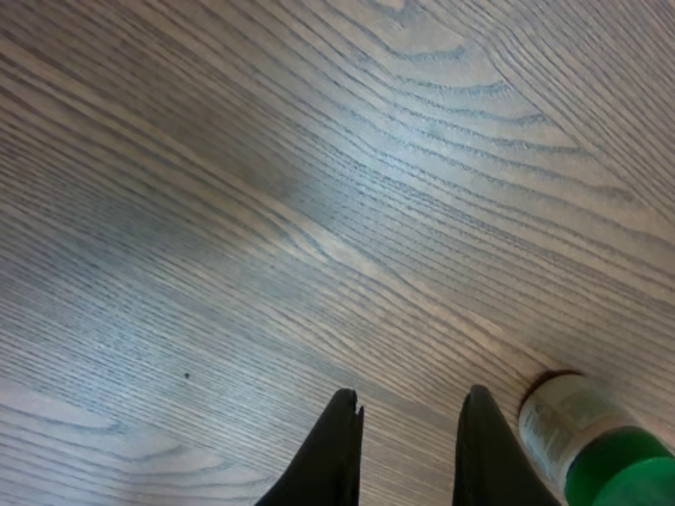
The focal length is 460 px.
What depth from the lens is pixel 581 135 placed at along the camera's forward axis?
0.26 metres

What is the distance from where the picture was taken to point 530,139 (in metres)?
0.25

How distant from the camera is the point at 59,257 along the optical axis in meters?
0.25

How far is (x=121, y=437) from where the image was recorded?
11.16 inches

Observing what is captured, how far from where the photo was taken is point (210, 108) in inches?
9.10

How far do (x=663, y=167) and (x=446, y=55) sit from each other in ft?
0.53

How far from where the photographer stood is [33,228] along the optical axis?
240 mm

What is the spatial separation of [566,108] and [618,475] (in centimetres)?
20.8

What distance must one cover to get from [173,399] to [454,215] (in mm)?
199

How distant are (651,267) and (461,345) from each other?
0.14 metres

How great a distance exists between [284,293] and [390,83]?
0.422 ft

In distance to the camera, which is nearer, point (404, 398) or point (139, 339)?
point (139, 339)

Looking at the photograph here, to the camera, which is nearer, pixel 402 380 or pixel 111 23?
pixel 111 23

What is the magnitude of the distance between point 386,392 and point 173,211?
0.557 feet

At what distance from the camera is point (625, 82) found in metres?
0.25

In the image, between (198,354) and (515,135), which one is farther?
(198,354)

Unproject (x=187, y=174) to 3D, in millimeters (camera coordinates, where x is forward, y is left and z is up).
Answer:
(240, 75, 40)

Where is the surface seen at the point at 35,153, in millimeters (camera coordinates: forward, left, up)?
(230, 142, 47)

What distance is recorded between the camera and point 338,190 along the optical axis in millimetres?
251

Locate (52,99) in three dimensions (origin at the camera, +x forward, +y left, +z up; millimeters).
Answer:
(223, 130, 71)

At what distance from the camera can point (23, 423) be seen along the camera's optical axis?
0.27m
